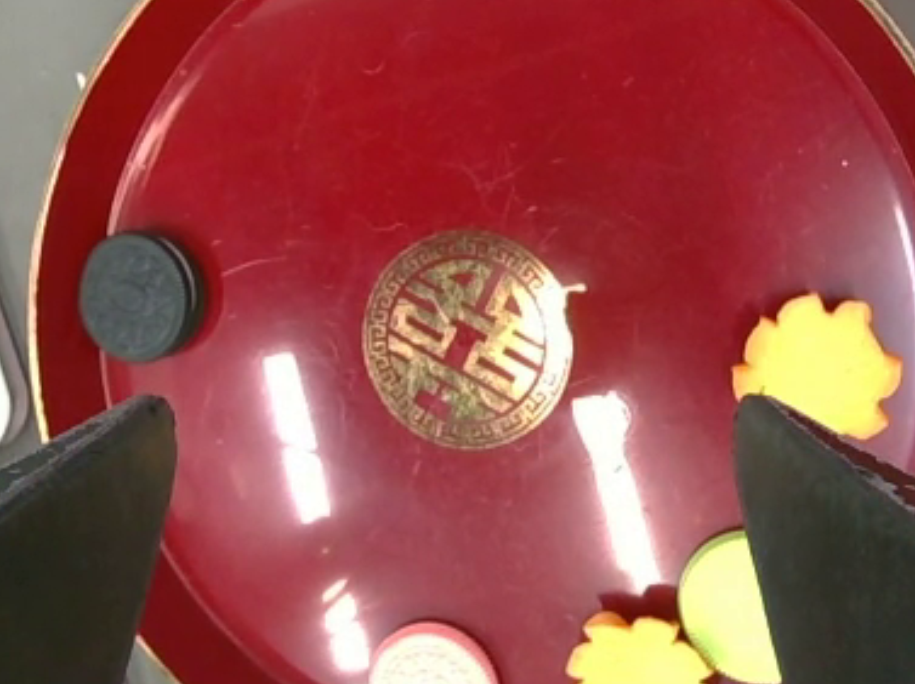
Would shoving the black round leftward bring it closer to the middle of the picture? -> no
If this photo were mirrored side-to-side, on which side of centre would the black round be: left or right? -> right
